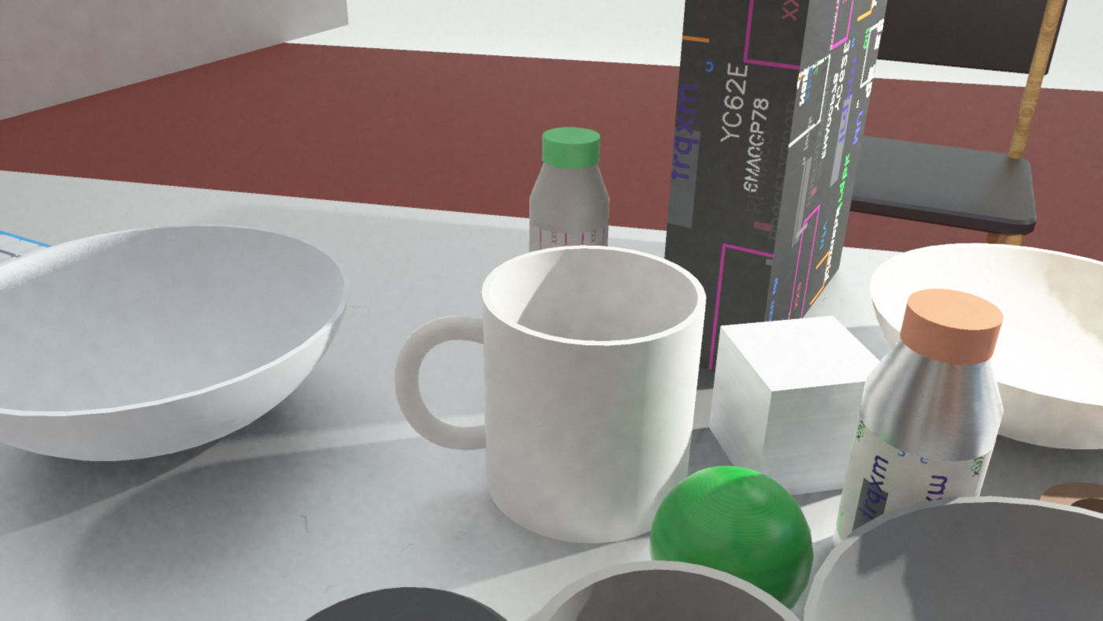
Q: How far does the ball at 737,529 sit from the cube at 789,399?
A: 8.7 centimetres.
Q: Is the breadth of the mug at 575,400 smaller than 5 centimetres?
A: No.
Q: I'd like the distance from the camera to the ball at 737,529.
A: 29.3 centimetres.
